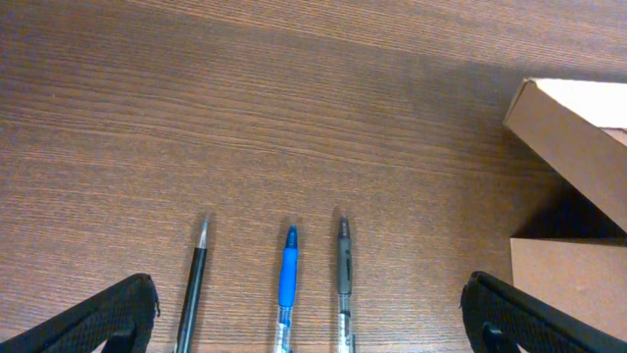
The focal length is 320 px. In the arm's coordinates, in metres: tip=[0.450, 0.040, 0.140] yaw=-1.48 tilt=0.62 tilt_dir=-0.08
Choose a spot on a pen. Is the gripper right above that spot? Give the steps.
Pen: at (290, 251)
Going straight down, the gripper lands at: (290, 252)
Offset right in the image ≈ 0.000 m
Offset up in the image ≈ 0.001 m
Image right, in the arm's axes = (cos(yaw), sin(yaw)) = (cos(-1.48), sin(-1.48)) = (0.091, -0.996)
Image up, in the arm's axes = (-sin(yaw), cos(yaw)) = (0.996, 0.091)
Move = offset right · image right + offset up · image up = 0.000 · (0.091, -0.996) + 0.001 · (0.996, 0.091) = (0.001, 0.000) m
Target = tip + move = (0.450, 0.040) + (0.001, 0.000) = (0.451, 0.040) m
Length of the move = √(0.001² + 0.000²) = 0.001 m
Lined up (within 0.02 m)? 0.001 < 0.02, so yes
